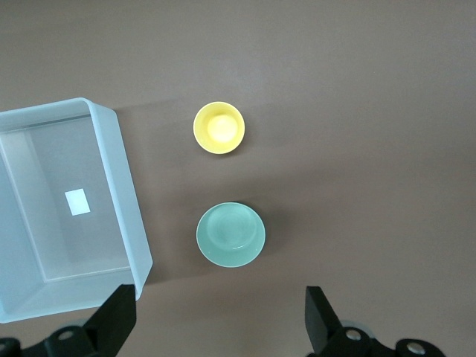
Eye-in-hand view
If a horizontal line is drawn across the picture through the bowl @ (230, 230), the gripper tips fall below it.
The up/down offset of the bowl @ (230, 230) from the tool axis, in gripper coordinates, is 6.3 centimetres down.
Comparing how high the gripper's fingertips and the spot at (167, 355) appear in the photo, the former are higher.
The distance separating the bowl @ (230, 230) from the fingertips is 38.2 centimetres.
